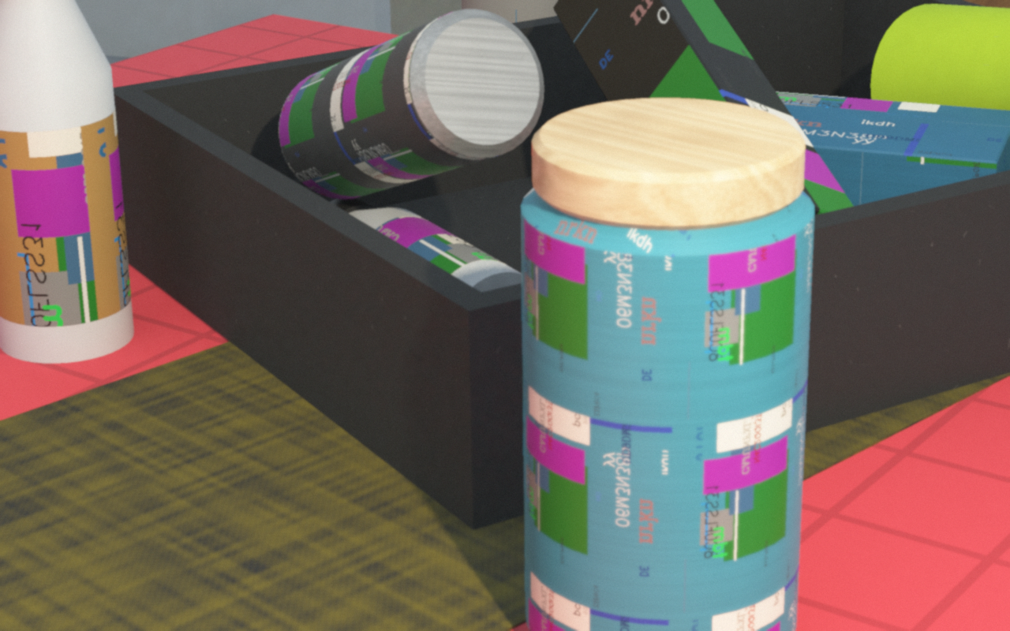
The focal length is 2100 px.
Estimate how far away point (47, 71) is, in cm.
76.2
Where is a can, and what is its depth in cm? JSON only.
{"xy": [413, 106], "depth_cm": 73.0}
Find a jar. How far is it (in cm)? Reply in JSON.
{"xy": [664, 367], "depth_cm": 53.4}
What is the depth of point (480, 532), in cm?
66.5
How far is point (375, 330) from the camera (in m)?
0.699
